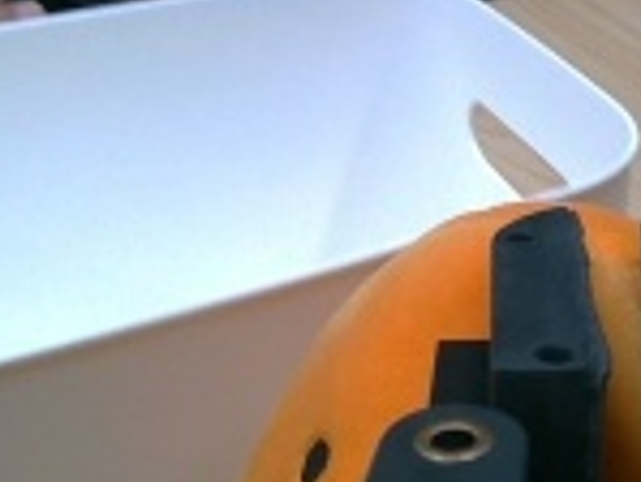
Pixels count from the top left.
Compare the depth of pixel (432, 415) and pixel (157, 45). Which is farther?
pixel (157, 45)

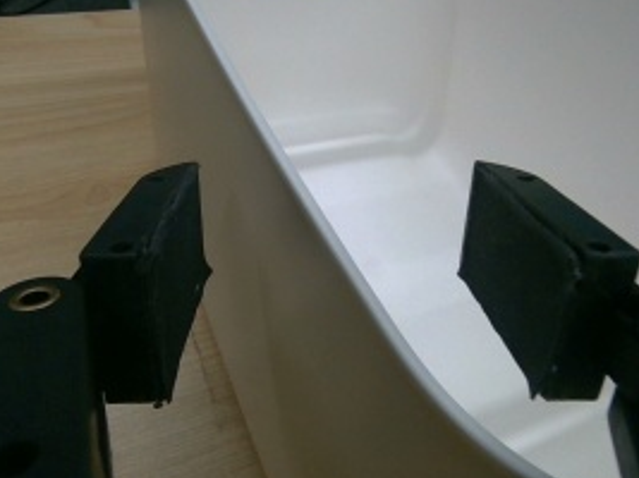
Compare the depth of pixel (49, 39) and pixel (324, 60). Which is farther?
pixel (49, 39)

